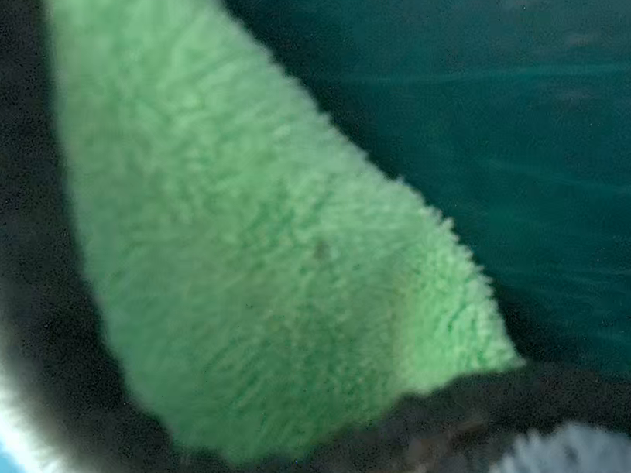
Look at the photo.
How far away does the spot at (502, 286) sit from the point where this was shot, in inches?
2.8
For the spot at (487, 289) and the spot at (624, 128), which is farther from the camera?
spot at (487, 289)
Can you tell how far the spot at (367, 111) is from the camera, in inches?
2.7
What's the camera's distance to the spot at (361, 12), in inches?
2.4
